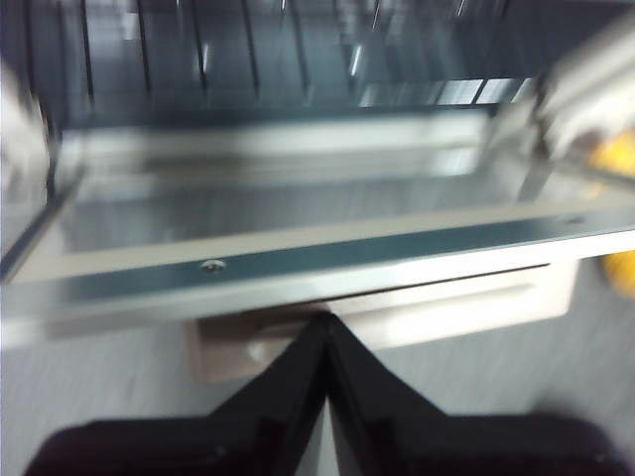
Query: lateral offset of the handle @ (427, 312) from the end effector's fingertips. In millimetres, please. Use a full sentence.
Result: I need to move sideways to line up with the handle @ (427, 312), and the move is 38mm right.
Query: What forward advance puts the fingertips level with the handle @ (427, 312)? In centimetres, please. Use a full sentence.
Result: Looking down the gripper's axis, the fingertips are behind the handle @ (427, 312) by 4.5cm.
